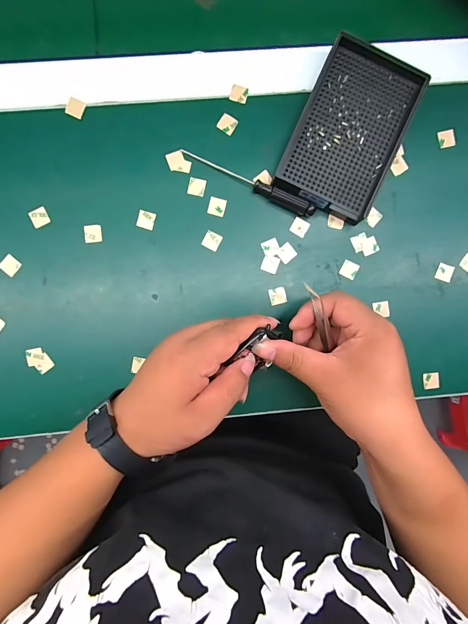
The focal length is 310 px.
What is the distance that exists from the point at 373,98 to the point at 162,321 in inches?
10.94

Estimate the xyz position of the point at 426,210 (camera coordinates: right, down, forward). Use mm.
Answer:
(185, -97, 296)

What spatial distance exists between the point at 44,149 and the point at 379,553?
1.419ft

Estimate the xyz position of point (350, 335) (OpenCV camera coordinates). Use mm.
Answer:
(88, 18, 232)

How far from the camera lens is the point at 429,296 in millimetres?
299

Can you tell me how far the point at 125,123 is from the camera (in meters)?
0.284

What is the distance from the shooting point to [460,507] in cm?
23.3

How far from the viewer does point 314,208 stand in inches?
10.98

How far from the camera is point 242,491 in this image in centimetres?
27.2

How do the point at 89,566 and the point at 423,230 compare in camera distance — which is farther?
the point at 423,230

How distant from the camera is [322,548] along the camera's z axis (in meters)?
0.230

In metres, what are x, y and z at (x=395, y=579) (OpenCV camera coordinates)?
(0.108, 0.178, 0.205)

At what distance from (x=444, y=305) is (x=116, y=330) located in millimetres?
316

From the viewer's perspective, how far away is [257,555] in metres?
0.221

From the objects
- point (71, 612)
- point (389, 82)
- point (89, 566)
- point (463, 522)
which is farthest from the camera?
point (389, 82)

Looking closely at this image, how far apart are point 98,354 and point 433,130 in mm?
381

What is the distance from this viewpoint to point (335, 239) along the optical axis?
0.294 meters

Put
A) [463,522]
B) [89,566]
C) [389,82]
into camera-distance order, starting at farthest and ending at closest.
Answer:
[389,82], [463,522], [89,566]

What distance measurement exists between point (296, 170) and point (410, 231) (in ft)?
0.413

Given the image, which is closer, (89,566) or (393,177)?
(89,566)

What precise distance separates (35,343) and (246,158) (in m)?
0.261

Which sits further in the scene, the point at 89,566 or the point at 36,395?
the point at 36,395

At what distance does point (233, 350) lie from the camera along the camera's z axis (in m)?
0.229
